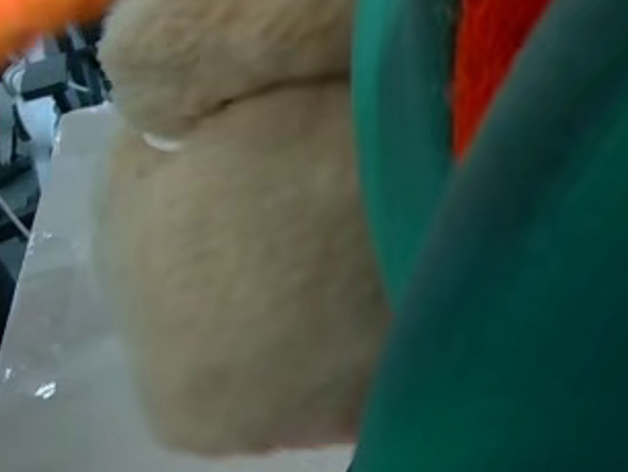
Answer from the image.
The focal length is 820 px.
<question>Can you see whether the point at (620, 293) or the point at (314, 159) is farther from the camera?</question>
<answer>the point at (314, 159)</answer>
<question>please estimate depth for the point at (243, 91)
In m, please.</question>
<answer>roughly 0.090 m</answer>
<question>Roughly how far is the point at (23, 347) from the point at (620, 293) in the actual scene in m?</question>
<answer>roughly 0.415 m</answer>
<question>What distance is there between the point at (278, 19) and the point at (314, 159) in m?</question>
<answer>roughly 0.015 m</answer>
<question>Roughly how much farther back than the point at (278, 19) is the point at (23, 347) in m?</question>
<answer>roughly 0.349 m</answer>
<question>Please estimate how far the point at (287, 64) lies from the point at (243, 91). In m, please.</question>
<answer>roughly 0.006 m</answer>
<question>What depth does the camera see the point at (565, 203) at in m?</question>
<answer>roughly 0.060 m</answer>
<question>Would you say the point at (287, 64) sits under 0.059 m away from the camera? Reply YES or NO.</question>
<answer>NO</answer>
